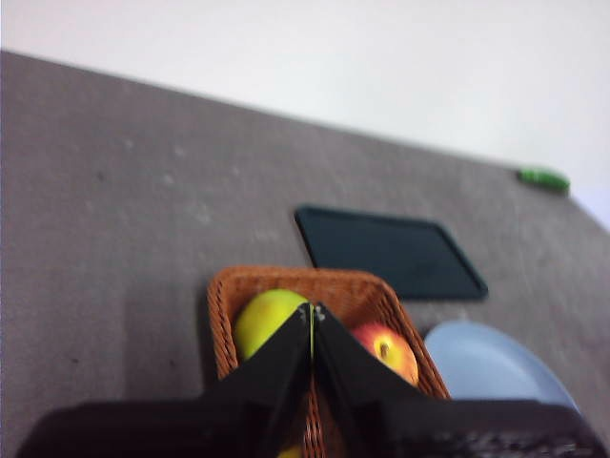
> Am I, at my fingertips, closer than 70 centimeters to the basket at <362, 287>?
yes
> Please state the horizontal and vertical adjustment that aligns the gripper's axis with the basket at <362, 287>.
right by 5.3 centimeters / down by 14.4 centimeters
